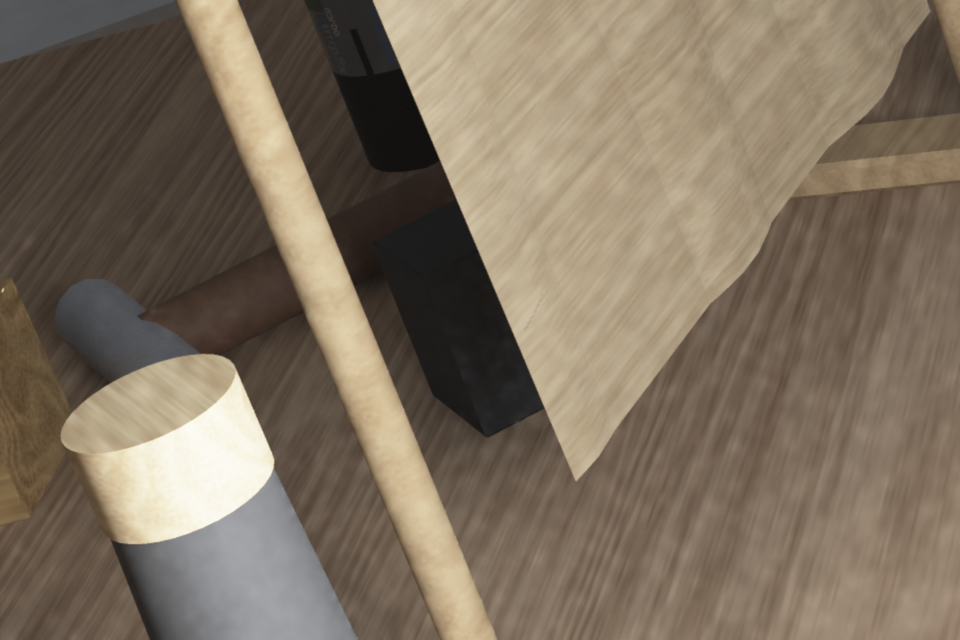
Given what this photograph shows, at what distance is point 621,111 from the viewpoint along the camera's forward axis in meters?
0.878

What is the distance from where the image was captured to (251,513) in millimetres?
550

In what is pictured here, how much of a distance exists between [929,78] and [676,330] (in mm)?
318

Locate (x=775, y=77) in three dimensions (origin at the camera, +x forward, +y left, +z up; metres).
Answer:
(0.948, -0.081, 0.067)

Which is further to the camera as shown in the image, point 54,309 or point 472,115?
point 54,309

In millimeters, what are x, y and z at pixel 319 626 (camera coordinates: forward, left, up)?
(560, 26, -50)

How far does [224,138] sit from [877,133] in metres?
0.344

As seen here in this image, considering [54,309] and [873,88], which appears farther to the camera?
[54,309]

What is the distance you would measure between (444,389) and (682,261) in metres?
0.187

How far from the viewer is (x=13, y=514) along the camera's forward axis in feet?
3.648

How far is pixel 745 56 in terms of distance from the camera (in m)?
0.936

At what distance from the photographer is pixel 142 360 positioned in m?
1.130

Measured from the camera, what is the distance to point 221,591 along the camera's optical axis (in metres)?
0.550

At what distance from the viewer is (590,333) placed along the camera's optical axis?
2.801ft

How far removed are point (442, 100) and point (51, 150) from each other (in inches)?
25.56

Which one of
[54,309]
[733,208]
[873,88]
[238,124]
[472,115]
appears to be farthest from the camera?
[54,309]

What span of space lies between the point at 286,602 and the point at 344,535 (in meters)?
0.468

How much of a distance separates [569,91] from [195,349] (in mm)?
311

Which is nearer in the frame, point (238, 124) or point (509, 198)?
point (238, 124)

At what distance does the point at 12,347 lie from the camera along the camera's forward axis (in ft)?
3.703

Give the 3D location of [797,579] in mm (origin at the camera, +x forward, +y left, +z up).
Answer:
(907, -83, -68)

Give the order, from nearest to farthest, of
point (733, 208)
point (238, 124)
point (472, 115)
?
point (238, 124)
point (472, 115)
point (733, 208)

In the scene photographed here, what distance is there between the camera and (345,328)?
78.9 centimetres
